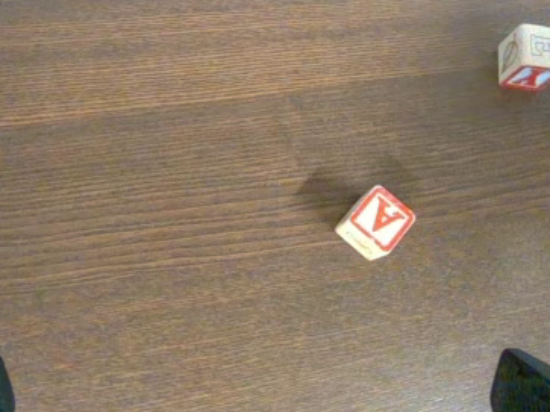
How far must the fingertips go to be at the red letter at (379, 223)? Roughly is fine. Approximately 20 cm.
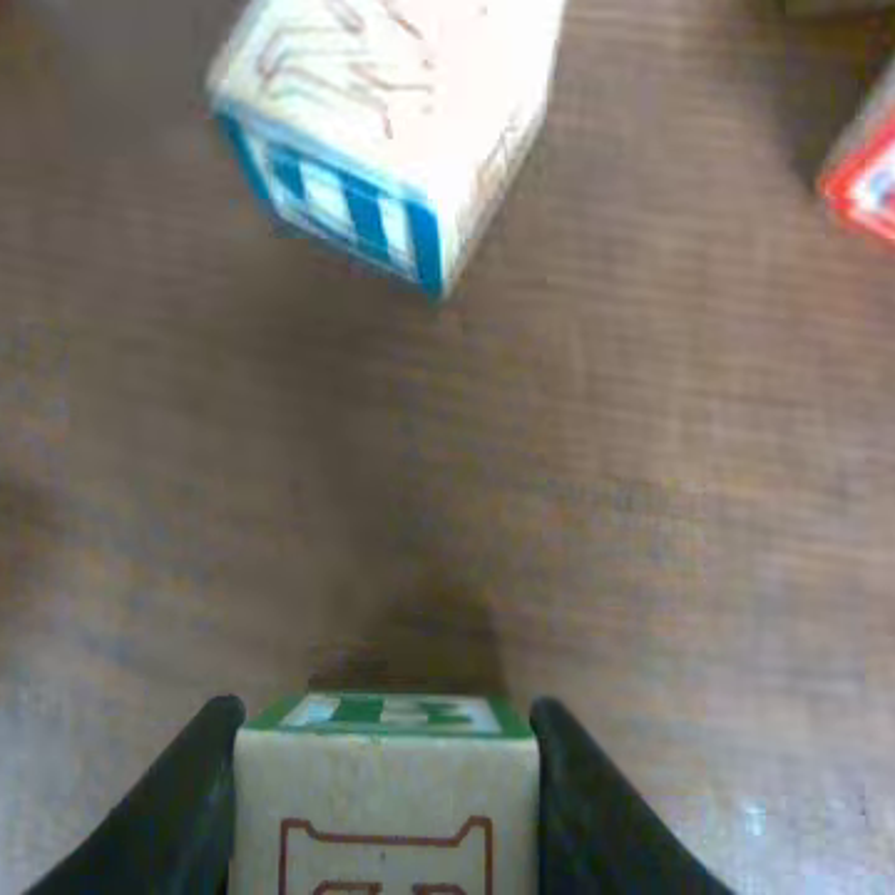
How far must the fingertips go to be at the blue-striped cube at (389, 125)? Roughly is fine. Approximately 7 cm.
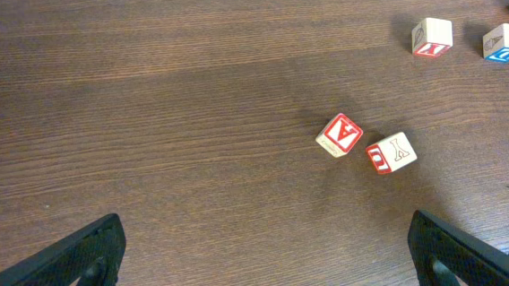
How far must the fingertips go to be at the red-lettered block at (340, 134)? Roughly is fine. Approximately 20 cm.
